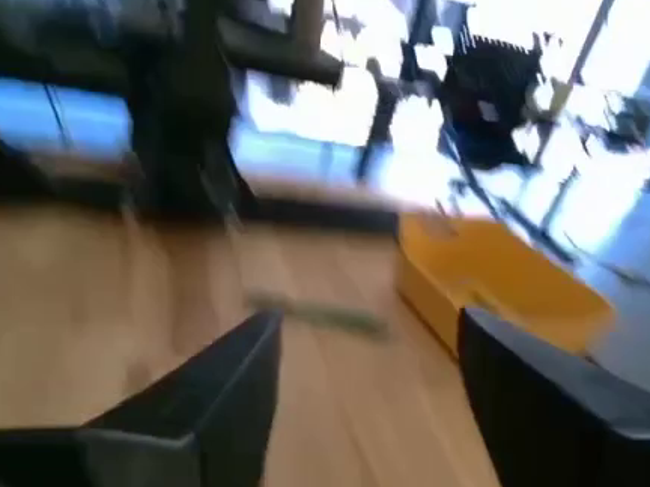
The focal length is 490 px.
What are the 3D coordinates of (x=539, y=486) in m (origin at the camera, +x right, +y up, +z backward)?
(0.032, -0.037, -0.073)

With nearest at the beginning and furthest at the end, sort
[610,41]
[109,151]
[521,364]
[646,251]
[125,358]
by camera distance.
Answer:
1. [521,364]
2. [125,358]
3. [109,151]
4. [646,251]
5. [610,41]

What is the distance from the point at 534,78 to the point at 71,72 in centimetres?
214.3

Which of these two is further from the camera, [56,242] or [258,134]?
[258,134]

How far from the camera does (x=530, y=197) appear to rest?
148.14 inches

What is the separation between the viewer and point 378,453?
33.7cm

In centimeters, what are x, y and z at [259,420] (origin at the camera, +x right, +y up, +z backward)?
(-1.1, -3.1, -8.5)

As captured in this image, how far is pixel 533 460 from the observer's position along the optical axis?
0.244ft

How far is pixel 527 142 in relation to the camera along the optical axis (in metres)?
3.154

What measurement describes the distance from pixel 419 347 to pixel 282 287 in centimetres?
14.4

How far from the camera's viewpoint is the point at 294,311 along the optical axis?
0.454 m

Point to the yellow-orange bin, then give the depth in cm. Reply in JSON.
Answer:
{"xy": [503, 289], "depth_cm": 55.2}

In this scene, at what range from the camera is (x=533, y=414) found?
2.91 inches

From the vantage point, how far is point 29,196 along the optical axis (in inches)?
19.34

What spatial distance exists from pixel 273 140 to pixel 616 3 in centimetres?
283.3

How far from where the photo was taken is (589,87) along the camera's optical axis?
13.055 feet

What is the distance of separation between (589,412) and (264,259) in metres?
0.470

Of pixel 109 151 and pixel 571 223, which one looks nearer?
pixel 109 151
